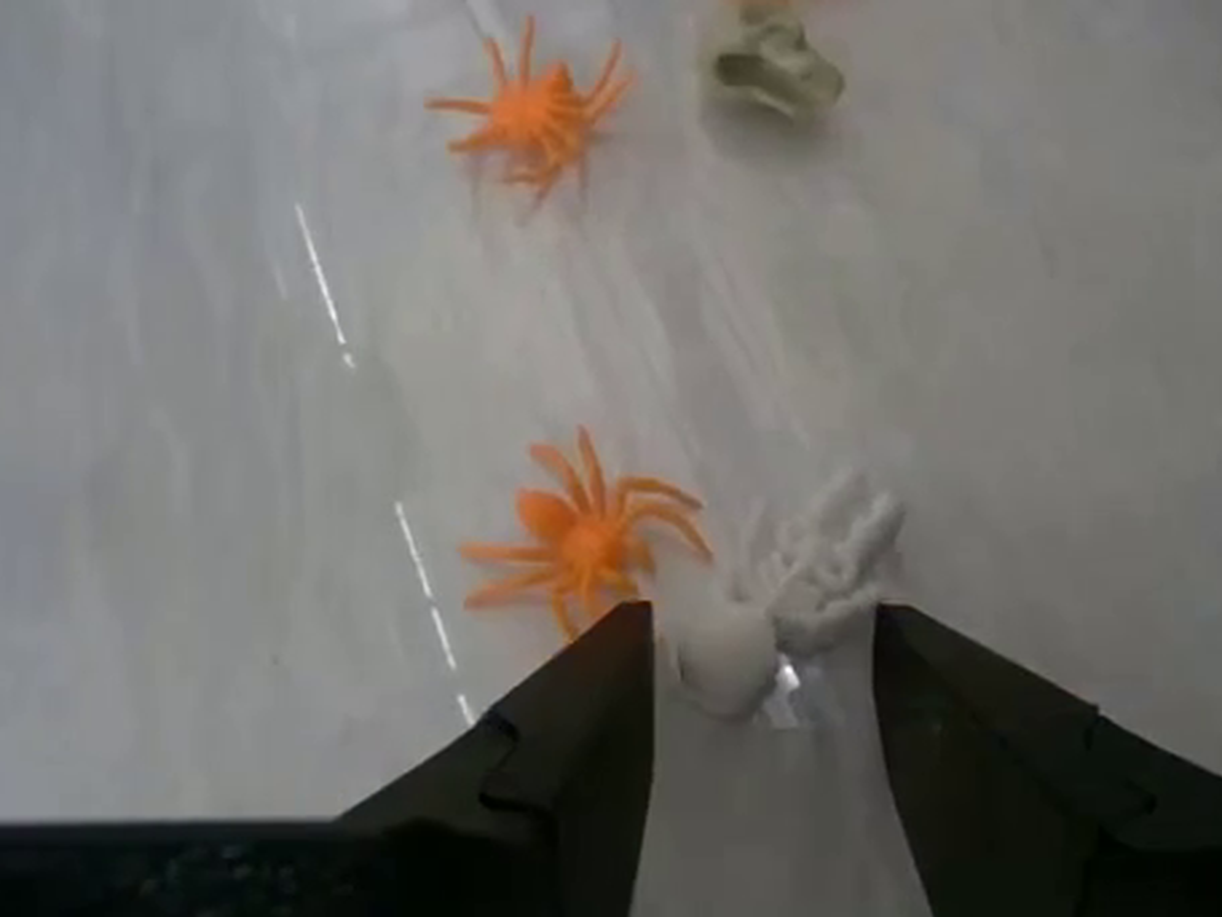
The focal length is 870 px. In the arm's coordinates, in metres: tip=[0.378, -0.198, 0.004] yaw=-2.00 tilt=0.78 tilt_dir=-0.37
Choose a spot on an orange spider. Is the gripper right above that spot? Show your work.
Orange spider: pixel (588, 548)
Going straight down, the gripper lands at: (768, 642)
Gap right in the image ≈ -0.024 m
Gap up in the image ≈ 0.013 m
Image right, in the arm's axes = (cos(yaw), sin(yaw)) = (cos(-2.00), sin(-2.00)) = (-0.416, -0.909)
Image up, in the arm's axes = (-sin(yaw), cos(yaw)) = (0.909, -0.416)
Move = gap right · image right + gap up · image up = -0.024 · (-0.416, -0.909) + 0.013 · (0.909, -0.416) = (0.022, 0.016) m
New position = tip + move = (0.378, -0.198) + (0.022, 0.016) = (0.400, -0.182) m
Distance to move = √(0.022² + 0.016²) = 0.027 m
Lined up (within 0.02 m)? 0.027 ≥ 0.02, so no
